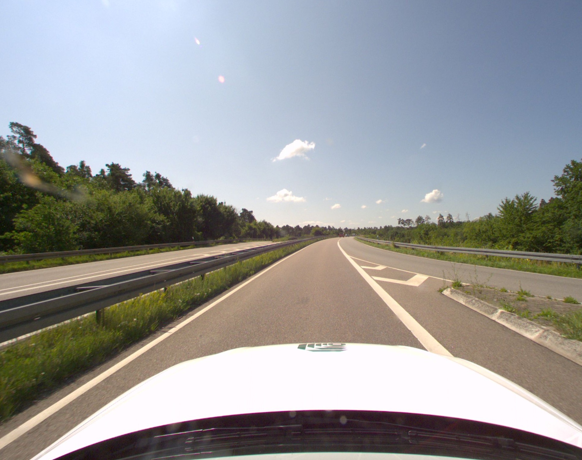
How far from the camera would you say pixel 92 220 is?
27187mm

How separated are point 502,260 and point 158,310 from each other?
15016 mm

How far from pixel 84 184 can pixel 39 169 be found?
5.42 meters

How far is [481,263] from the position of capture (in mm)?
13920

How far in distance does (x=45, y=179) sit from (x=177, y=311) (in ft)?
115

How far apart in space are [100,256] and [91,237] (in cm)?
727

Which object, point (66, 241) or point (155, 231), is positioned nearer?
point (66, 241)

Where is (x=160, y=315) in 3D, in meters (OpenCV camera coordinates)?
(-2.20, 1.45, 5.28)

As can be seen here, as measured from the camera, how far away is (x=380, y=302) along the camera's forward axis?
20.3ft

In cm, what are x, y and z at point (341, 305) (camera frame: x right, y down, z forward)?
(106, 154, 598)

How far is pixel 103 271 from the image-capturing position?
1340cm

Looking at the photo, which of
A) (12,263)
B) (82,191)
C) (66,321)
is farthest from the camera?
(82,191)

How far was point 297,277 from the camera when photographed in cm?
1028

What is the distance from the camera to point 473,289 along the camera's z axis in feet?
21.8

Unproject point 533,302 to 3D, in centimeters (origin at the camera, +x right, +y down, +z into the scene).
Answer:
(459, 136, 513)

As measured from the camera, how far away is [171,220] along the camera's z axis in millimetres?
38449

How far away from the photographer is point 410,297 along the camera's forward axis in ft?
21.4

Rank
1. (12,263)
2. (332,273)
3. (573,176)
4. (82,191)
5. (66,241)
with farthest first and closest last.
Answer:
1. (82,191)
2. (573,176)
3. (66,241)
4. (12,263)
5. (332,273)

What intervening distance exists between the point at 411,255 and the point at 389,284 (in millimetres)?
13220

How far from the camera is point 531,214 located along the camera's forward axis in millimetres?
32242

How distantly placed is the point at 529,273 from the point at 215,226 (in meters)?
47.7

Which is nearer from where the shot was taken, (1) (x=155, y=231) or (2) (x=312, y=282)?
(2) (x=312, y=282)

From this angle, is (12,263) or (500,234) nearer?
(12,263)
